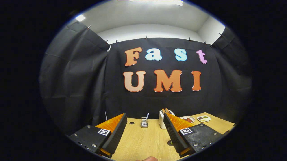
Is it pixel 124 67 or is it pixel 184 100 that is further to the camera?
pixel 124 67

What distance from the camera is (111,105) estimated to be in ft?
2.856

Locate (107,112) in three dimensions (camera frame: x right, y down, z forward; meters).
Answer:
(-0.533, 0.463, 0.847)

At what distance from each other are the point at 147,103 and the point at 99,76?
2.422 feet

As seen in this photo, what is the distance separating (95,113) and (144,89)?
703 millimetres

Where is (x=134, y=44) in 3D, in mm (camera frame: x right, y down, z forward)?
(-167, -693, 978)

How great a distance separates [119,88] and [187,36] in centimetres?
176.2

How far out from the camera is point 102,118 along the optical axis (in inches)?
28.62

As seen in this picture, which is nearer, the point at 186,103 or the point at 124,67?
the point at 186,103

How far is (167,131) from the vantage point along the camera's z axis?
43.1 centimetres

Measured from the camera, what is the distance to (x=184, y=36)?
3.431ft

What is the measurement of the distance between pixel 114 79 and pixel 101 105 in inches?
17.60

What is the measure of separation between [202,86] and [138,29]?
1.763m

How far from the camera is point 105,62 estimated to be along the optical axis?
969mm

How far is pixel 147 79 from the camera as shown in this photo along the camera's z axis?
866 mm

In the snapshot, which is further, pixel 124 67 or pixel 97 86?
pixel 124 67

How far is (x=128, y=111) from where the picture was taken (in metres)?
0.859

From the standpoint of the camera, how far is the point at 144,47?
93.5 centimetres

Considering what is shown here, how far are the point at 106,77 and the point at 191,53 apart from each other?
50.48 inches

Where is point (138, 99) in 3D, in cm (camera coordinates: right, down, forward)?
(-8.9, 22.7, 85.9)

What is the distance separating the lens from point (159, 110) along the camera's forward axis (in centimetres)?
80.5
